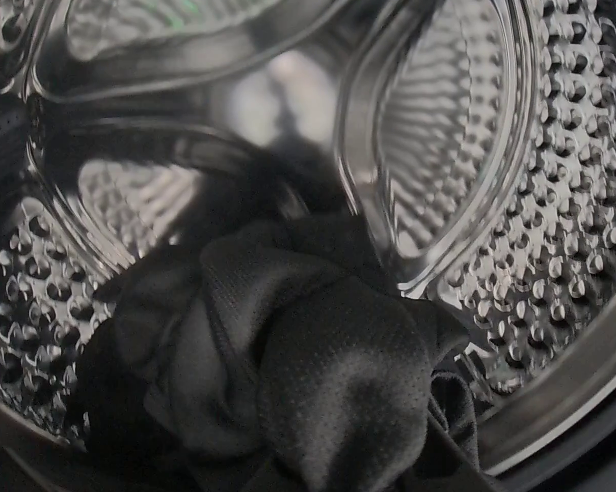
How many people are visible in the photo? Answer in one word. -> zero
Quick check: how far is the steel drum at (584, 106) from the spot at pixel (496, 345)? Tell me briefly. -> Around 24.4 centimeters, point to point.
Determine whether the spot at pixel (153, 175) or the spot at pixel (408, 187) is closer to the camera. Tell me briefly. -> The spot at pixel (153, 175) is the nearer one.
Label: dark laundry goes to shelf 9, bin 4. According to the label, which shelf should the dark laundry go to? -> shelf 9
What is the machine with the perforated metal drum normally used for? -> washing clothes
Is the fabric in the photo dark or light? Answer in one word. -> dark
